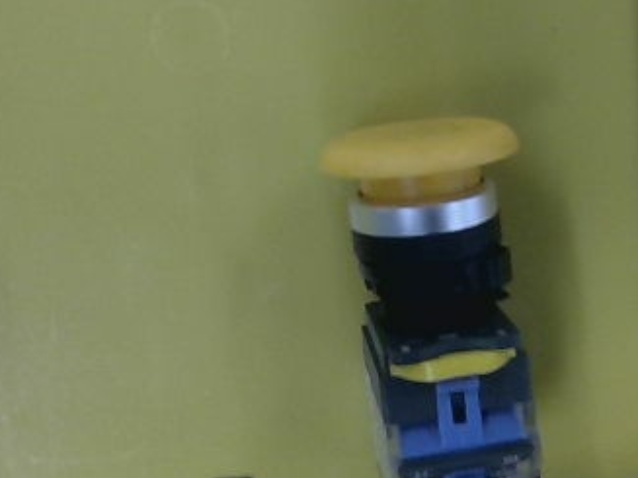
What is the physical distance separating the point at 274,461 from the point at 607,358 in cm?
7.9

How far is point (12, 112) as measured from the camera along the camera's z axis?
187 millimetres

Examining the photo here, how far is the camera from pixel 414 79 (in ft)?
0.622

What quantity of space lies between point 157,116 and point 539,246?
87 mm

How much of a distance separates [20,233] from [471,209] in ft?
0.305

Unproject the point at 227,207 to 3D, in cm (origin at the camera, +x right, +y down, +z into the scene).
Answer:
(-1.9, -0.7, 19.4)

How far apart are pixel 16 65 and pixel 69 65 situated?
0.40 inches

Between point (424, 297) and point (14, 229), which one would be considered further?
point (14, 229)

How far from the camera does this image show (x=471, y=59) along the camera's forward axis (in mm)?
189

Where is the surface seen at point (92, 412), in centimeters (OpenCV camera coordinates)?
(-4.8, 3.7, 20.2)

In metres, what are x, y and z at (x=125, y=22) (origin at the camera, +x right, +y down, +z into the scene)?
(-0.039, -0.044, 0.184)

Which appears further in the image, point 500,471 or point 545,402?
point 545,402

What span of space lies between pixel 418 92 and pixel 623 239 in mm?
58

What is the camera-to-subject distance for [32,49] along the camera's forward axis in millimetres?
184

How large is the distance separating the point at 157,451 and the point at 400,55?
101mm

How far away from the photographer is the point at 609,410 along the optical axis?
0.688ft

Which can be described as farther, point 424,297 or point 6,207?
point 6,207

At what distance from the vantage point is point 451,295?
17.0cm

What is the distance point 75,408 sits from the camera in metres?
0.202

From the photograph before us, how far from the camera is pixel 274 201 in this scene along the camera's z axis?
194mm

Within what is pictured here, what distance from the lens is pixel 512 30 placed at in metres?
0.188
